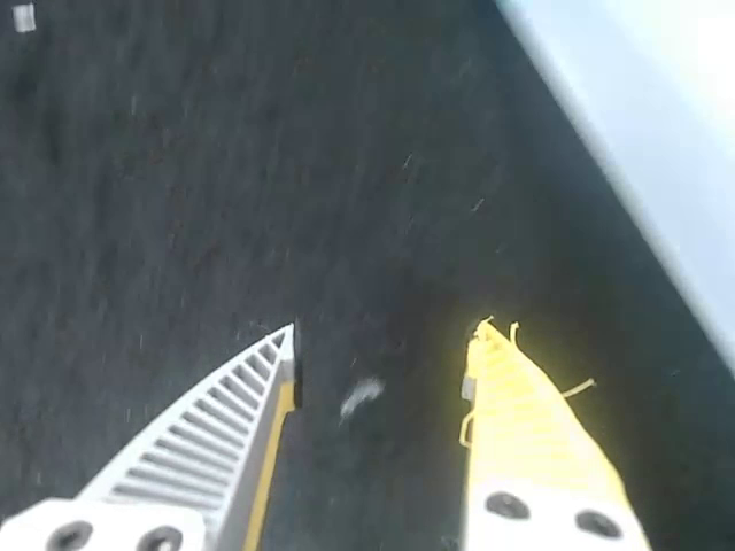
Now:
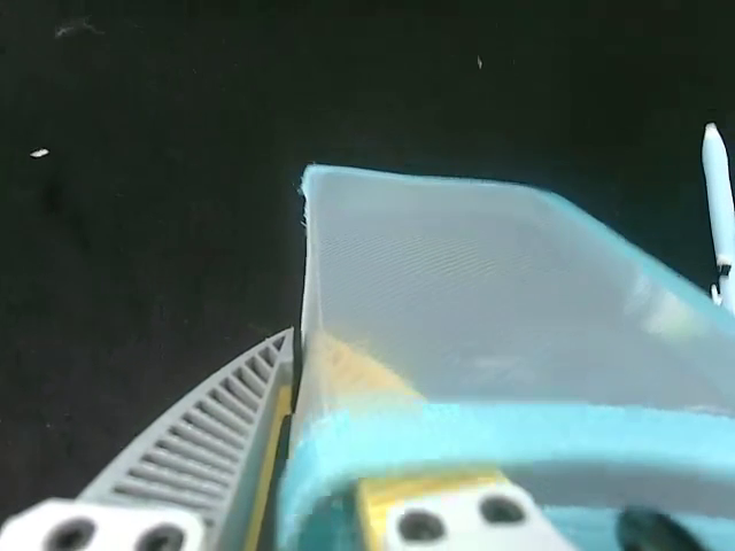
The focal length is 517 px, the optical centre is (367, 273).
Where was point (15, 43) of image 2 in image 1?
out of view
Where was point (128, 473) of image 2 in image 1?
on the gripper
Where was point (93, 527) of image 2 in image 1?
on the gripper
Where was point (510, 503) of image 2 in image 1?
on the gripper
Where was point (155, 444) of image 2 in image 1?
on the gripper
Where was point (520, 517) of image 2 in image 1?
on the gripper
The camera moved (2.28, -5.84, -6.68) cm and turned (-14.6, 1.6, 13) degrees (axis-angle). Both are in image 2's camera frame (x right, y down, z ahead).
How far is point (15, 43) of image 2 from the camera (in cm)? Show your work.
Same point in image 1: out of view, so can't triangulate
Estimated depth: about 30.8 cm
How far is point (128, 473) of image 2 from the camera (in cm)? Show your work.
Same point in image 1: it moves with the camera, so can't triangulate
Estimated depth: about 8.7 cm
